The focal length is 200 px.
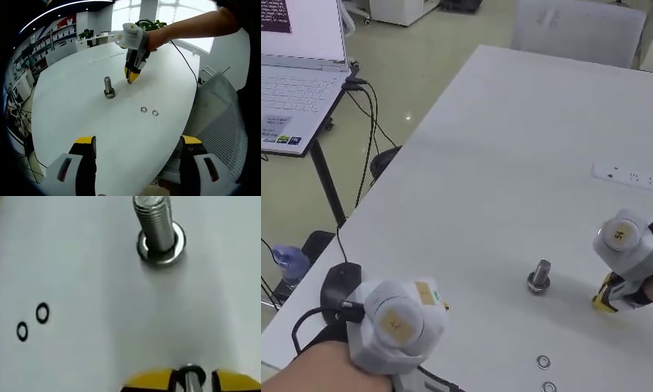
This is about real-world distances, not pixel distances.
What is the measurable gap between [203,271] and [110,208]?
0.349ft

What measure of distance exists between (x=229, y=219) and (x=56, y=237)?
16.6cm

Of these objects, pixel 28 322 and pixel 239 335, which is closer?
pixel 239 335

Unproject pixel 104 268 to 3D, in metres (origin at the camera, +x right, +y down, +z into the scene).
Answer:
(-0.023, -0.021, 0.164)

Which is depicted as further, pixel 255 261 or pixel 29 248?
pixel 29 248

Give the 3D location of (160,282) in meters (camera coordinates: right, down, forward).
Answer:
(0.023, -0.009, 0.148)

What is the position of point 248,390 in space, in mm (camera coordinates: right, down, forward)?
(52, 47, 72)

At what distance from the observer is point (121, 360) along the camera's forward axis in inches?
5.69

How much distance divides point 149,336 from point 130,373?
0.033 meters

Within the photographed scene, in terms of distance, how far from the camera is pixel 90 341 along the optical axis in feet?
0.507

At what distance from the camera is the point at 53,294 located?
0.571 feet

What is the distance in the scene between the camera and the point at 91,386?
0.483 feet

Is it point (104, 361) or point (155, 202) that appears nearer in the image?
point (155, 202)

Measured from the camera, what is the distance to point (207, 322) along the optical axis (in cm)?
13.2

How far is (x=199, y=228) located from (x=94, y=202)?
110mm

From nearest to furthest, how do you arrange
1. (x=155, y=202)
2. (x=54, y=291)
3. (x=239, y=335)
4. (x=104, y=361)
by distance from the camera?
(x=155, y=202), (x=239, y=335), (x=104, y=361), (x=54, y=291)

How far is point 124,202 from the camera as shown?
0.174m

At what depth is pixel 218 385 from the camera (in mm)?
84

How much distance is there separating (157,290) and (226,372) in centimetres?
7.8

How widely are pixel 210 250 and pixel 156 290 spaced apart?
0.053m

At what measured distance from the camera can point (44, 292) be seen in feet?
0.583

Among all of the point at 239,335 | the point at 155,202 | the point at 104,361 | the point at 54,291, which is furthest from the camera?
the point at 54,291

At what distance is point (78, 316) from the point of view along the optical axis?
16.2 cm
